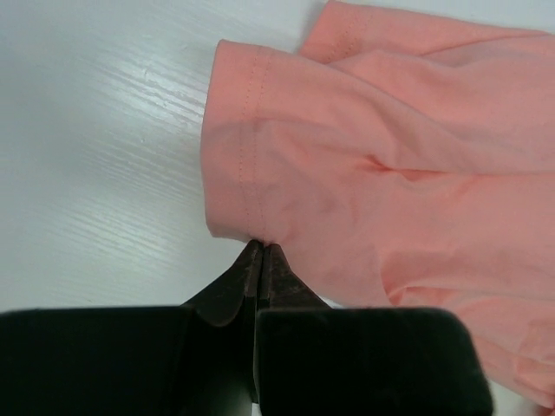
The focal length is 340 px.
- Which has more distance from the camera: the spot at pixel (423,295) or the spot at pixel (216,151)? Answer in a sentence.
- That's the spot at pixel (423,295).
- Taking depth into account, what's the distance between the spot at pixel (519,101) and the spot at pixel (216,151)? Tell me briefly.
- ~18.1 cm
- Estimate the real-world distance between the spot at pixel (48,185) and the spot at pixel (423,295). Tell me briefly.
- About 23.9 cm, straight-line.
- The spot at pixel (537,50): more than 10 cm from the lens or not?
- yes
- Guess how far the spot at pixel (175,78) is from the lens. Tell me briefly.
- Depth: 19.1 cm.
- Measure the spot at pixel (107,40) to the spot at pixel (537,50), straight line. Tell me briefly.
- Best guess: 24.8 cm.
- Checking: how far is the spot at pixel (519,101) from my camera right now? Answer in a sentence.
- It's roughly 20.0 cm from the lens.
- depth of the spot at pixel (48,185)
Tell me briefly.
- Roughly 19.4 cm from the viewpoint.
